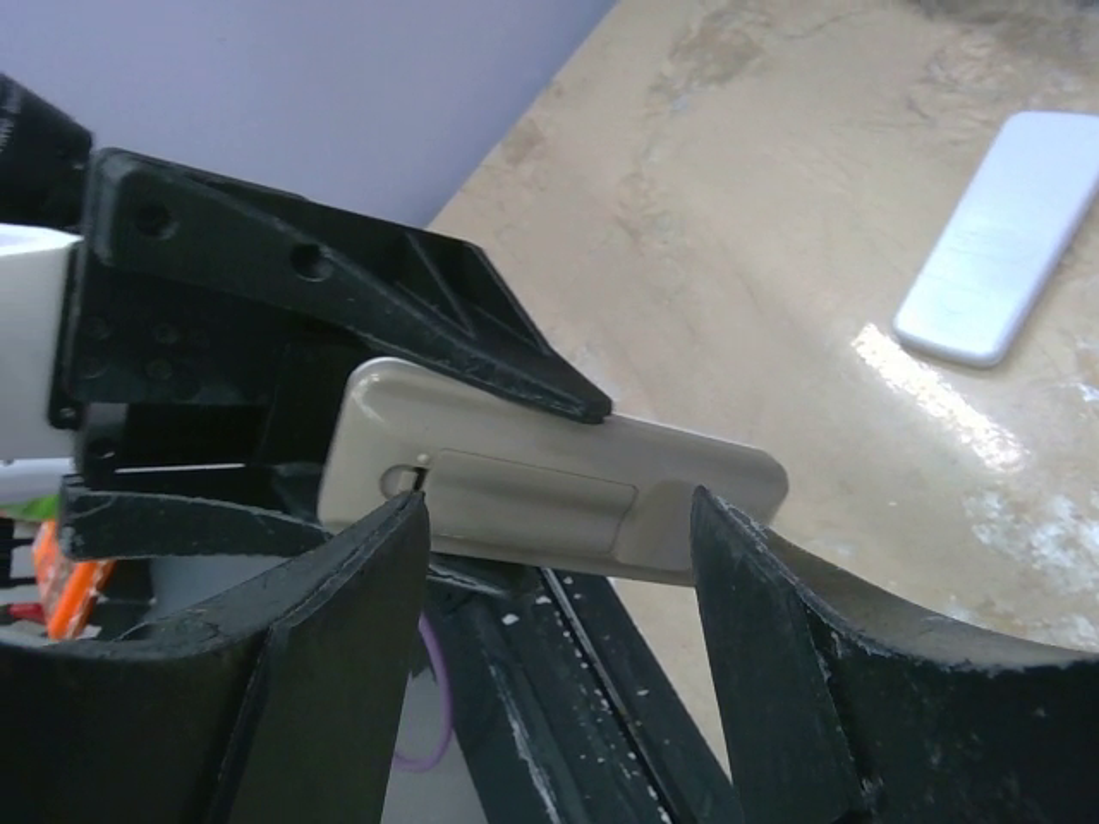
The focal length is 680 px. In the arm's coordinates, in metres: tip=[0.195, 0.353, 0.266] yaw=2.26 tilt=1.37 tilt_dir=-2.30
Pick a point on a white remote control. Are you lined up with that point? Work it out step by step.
White remote control: at (1013, 224)
Spot straight below the gripper: (656, 546)
Gap right in the image ≈ 0.115 m
Gap up in the image ≈ 0.180 m
Image right, in the arm's axes = (cos(yaw), sin(yaw)) = (cos(2.26), sin(2.26)) = (-0.636, 0.772)
Image up, in the arm's axes = (-sin(yaw), cos(yaw)) = (-0.772, -0.636)
Move = gap right × image right + gap up × image up = 0.115 × (-0.636, 0.772) + 0.180 × (-0.772, -0.636) = (-0.212, -0.026) m
Target = tip + move = (0.195, 0.353) + (-0.212, -0.026) = (-0.017, 0.327) m
Length of the move = √((-0.212)² + (-0.026)²) = 0.214 m
Lined up (within 0.02 m)? 0.214 ≥ 0.02, so no
